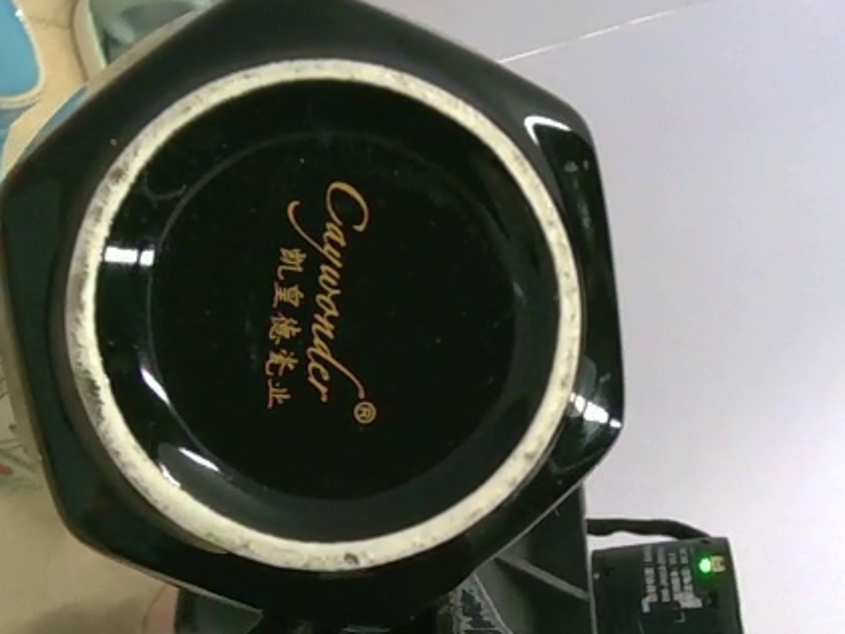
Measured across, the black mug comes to 0.063m.
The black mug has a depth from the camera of 0.084m.
